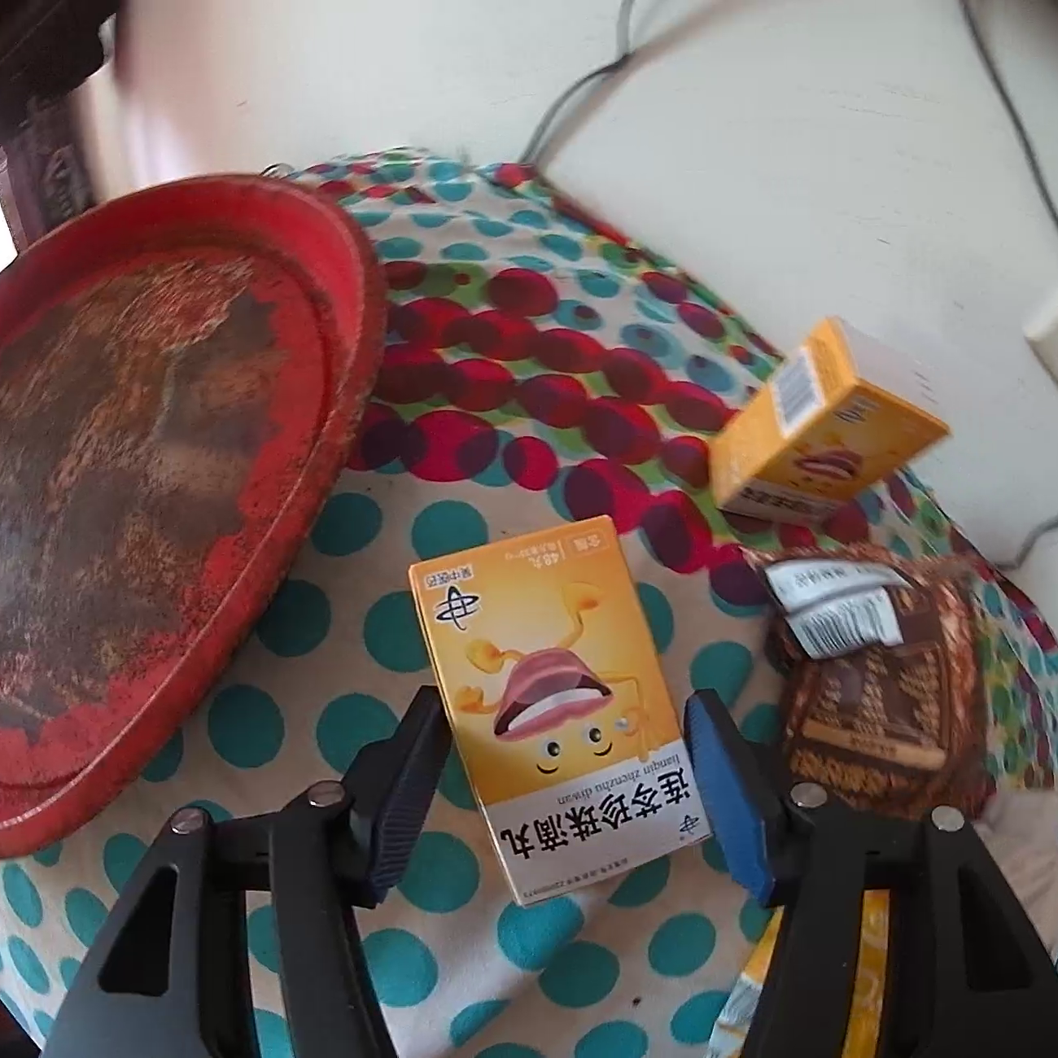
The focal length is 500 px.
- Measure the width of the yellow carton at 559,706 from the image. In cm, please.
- 5.0cm
